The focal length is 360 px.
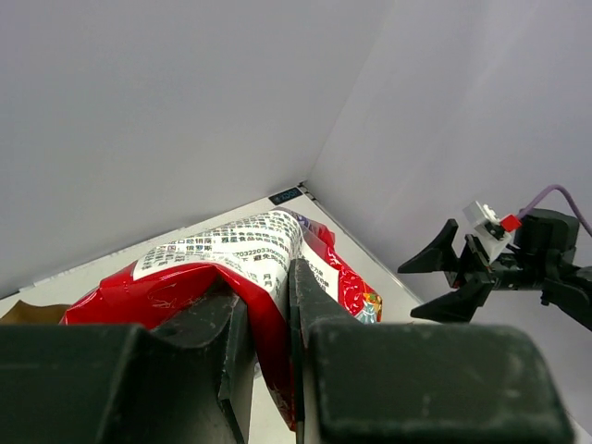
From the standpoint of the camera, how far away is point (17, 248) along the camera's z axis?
22.09 inches

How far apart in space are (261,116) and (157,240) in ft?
1.11

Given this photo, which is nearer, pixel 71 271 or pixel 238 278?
pixel 238 278

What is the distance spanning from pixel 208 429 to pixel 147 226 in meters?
0.72

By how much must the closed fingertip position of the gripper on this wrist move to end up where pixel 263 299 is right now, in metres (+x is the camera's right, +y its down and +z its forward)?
(-0.002, 0.005, -0.041)

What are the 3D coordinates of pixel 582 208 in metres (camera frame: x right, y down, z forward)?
(0.524, -0.030, 0.641)

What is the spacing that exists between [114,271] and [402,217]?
2.159 feet

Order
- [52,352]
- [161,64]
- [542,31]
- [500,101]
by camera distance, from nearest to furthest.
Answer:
[52,352], [161,64], [542,31], [500,101]

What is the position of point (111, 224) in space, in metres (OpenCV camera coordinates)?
(-0.325, -0.002, 0.662)

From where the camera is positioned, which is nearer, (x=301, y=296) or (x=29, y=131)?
(x=301, y=296)

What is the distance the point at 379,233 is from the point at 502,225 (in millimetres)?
496

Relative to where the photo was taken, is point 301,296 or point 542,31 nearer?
point 301,296

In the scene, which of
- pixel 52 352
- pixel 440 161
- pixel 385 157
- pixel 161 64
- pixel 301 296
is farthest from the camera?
pixel 385 157

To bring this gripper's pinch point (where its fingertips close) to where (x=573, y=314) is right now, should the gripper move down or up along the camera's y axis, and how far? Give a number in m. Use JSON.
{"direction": "down", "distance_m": 0.099}

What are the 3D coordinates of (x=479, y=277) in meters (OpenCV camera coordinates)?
(0.253, 0.069, 0.479)

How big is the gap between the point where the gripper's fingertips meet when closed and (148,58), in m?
0.45

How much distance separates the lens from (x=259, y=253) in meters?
0.13

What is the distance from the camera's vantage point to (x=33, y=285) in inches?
24.70

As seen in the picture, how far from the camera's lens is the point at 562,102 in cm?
60.7

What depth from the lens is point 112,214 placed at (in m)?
0.65

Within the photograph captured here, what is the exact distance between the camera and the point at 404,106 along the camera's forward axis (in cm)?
80.1

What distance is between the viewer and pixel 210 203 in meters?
0.83

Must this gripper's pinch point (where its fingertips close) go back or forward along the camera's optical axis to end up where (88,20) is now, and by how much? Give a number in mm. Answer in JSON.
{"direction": "forward", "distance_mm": 255}

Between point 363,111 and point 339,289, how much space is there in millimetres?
782

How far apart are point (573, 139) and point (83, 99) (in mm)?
768

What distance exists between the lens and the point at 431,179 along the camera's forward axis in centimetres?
81.6

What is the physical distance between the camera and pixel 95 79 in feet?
1.50
